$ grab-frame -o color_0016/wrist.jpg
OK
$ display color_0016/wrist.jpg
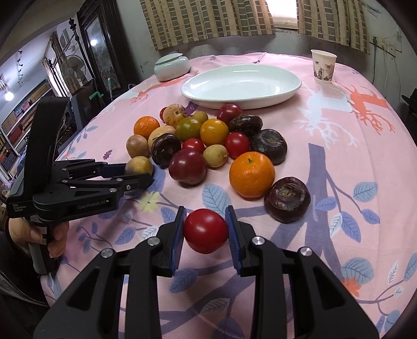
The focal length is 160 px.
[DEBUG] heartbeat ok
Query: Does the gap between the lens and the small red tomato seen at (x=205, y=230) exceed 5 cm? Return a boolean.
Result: True
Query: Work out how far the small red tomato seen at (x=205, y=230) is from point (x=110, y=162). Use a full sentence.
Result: The Euclidean distance from the small red tomato seen at (x=205, y=230) to point (x=110, y=162) measures 23.8 cm.
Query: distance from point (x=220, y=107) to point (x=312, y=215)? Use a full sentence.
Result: The straight-line distance between point (x=220, y=107) and point (x=312, y=215) is 20.5 cm.
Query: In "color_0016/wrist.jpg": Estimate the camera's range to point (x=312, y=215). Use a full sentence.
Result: Point (x=312, y=215) sits 12.5 cm from the camera.
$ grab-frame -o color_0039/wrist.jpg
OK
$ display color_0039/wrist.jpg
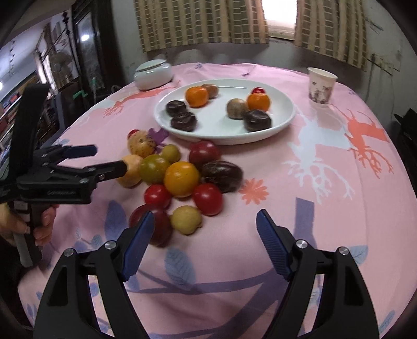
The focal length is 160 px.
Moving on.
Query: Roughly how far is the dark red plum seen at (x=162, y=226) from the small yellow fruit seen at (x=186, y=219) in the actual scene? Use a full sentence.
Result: The distance of the dark red plum seen at (x=162, y=226) from the small yellow fruit seen at (x=186, y=219) is about 2.3 cm.
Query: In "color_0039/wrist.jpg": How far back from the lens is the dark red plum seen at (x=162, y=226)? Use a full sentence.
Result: Along the camera's viewing axis, the dark red plum seen at (x=162, y=226) is 13.2 cm out.
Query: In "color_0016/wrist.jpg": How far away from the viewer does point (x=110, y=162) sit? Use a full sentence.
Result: The camera is separated from point (x=110, y=162) by 25.0 cm.
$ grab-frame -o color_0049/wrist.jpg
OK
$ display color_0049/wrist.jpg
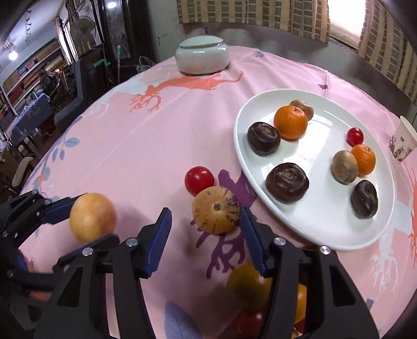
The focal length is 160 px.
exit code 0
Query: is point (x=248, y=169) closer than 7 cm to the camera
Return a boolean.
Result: False
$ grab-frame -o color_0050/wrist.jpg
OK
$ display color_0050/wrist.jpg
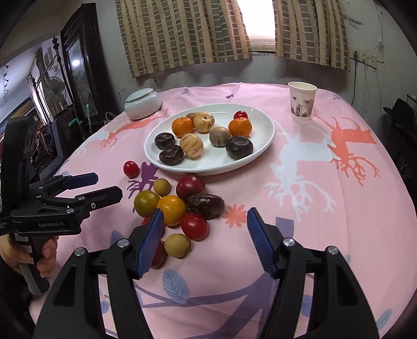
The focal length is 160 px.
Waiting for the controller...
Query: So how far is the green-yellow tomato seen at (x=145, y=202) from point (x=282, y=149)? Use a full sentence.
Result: Going straight from the green-yellow tomato seen at (x=145, y=202) to point (x=282, y=149) covers 24.0 cm.
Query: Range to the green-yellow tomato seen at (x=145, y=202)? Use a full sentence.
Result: The green-yellow tomato seen at (x=145, y=202) is at a depth of 19.3 cm.
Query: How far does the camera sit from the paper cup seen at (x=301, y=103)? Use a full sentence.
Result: The distance from the camera to the paper cup seen at (x=301, y=103) is 29.7 cm.
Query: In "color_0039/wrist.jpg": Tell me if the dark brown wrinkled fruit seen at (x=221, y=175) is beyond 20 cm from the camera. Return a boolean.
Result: False
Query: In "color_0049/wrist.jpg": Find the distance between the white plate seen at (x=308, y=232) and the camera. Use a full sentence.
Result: Along the camera's viewing axis, the white plate seen at (x=308, y=232) is 10.0 cm out.
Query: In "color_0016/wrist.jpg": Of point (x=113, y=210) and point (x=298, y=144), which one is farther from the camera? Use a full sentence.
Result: Of the two, point (x=298, y=144) and point (x=113, y=210), the farther is point (x=298, y=144).
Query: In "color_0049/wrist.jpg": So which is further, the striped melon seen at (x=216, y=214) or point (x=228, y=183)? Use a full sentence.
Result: Comparing how far the striped melon seen at (x=216, y=214) and point (x=228, y=183) are from the camera, the farther is point (x=228, y=183).
